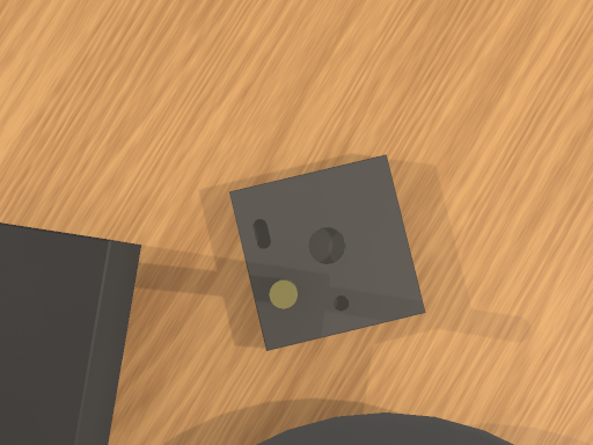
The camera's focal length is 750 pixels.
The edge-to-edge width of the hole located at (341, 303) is 0.6 centimetres.
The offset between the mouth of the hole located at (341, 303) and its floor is 0.4 centimetres.
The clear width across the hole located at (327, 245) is 1.5 centimetres.
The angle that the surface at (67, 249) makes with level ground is 0°.
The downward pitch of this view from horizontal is 86°.
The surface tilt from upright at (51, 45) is 90°.
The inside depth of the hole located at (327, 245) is 0.4 centimetres.
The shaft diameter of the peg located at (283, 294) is 1.0 centimetres.
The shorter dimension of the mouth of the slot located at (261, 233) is 0.6 centimetres.
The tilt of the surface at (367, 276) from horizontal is 0°.
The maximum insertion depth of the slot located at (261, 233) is 0.4 centimetres.
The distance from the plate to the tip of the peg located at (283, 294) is 3.8 centimetres.
